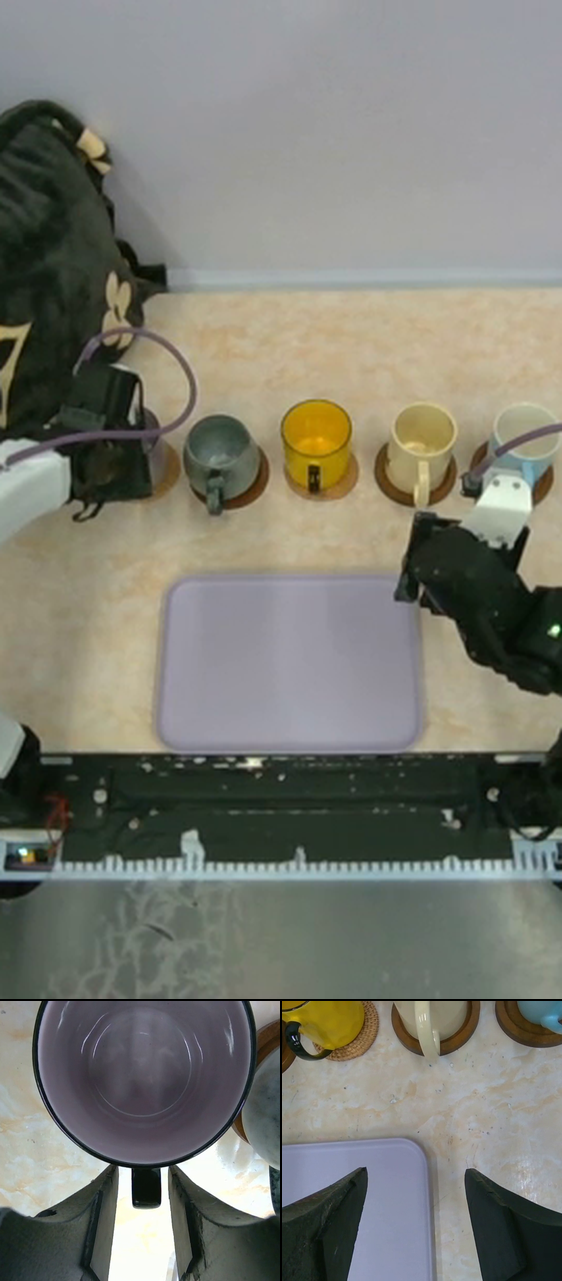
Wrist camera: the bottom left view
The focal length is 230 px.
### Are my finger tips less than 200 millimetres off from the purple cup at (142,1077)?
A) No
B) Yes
B

